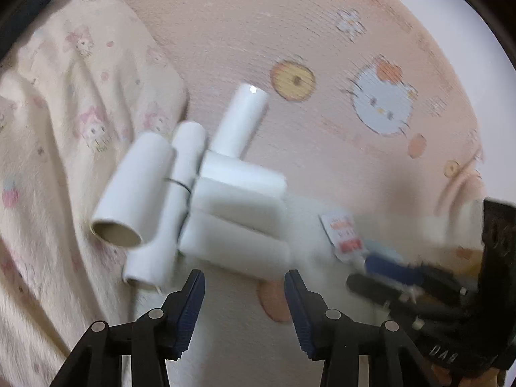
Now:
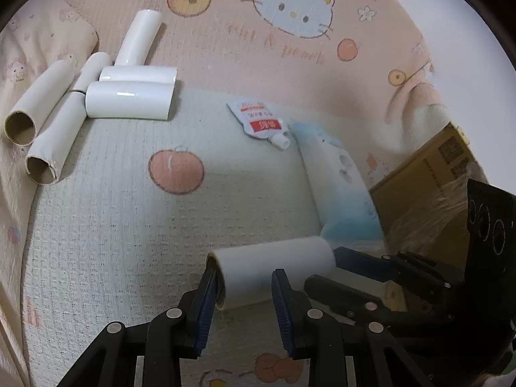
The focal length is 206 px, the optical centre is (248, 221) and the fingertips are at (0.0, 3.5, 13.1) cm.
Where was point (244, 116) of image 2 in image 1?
[334, 235]
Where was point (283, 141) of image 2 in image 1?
[361, 263]
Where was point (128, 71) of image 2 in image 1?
[233, 169]
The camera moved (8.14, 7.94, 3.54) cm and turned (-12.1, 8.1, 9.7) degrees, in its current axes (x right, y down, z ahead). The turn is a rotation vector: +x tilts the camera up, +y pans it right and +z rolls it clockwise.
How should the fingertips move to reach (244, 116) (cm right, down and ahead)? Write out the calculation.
Match in image 1: (334, 235)
Lens distortion: too large to triangulate
Estimated depth ≈ 23.8 cm
Right of the camera ≈ -0.4 cm
Down from the camera ≈ -13.4 cm
Offset = (right, down, depth) − fingertips = (-0.4, -13.4, 23.8) − (0.0, 3.5, 13.1) = (-0.4, -16.9, 10.7) cm
Between the fingers? no
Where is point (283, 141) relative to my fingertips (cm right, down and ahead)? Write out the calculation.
Match in image 1: (361, 263)
Lens distortion: too large to triangulate
Estimated depth ≈ 23.3 cm
Right of the camera ≈ 4.2 cm
Down from the camera ≈ -9.7 cm
Offset = (right, down, depth) − fingertips = (4.2, -9.7, 23.3) − (0.0, 3.5, 13.1) = (4.2, -13.2, 10.2) cm
Between the fingers? no
